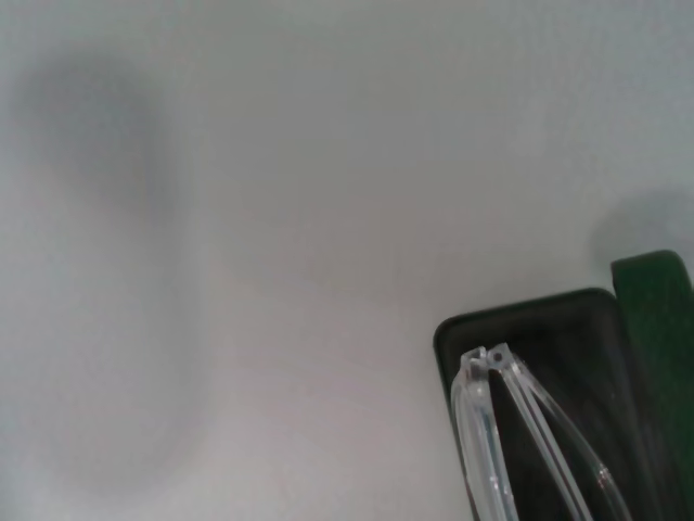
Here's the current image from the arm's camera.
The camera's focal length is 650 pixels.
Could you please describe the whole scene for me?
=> The photo looks down on a plain, pale surface that is mostly empty, with soft shadows at the left and right. In the lower right corner is an open case with a dark interior and a green part along its side, and it holds what looks like a folded pair of glasses with a clear frame.
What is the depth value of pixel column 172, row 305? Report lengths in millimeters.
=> 266 mm
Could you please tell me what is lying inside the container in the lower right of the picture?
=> It appears to be a folded pair of glasses.
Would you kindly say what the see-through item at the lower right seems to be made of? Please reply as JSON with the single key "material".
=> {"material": "plastic"}
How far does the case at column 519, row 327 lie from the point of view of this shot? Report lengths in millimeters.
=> 238 mm
